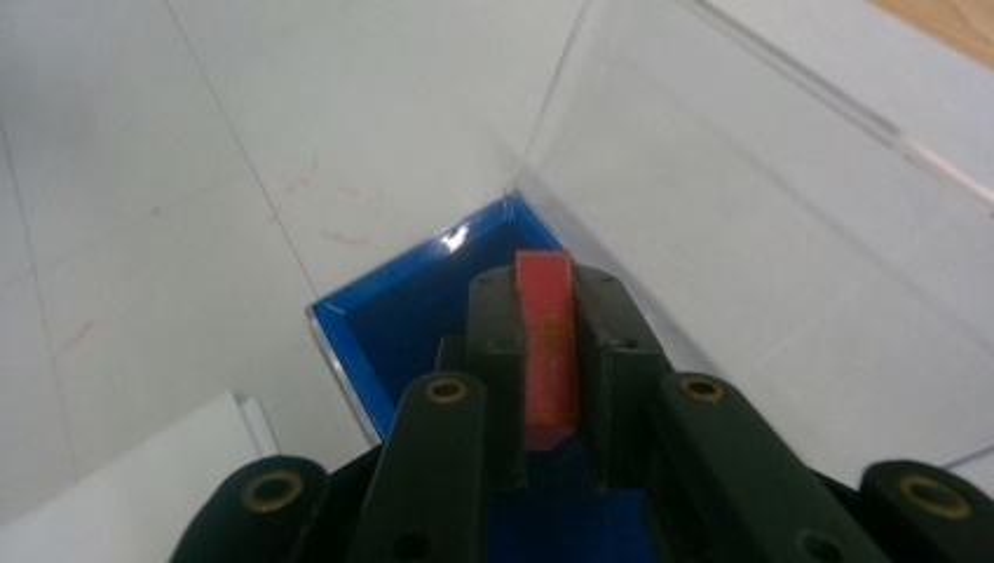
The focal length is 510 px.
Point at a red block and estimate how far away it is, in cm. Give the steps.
Pixel: (542, 268)
Edge pixels: (542, 253), (552, 447)
Size in the image = sqrt((552 - 542)^2 + (447 - 253)^2) = 194 px
Actual size: about 3.9 cm
Distance = focal length * actual size / size in the image = 510 * 3.9 / 194 = 10.3 cm
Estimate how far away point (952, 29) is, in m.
0.246
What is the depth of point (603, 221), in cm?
19.9
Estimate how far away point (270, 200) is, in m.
0.212
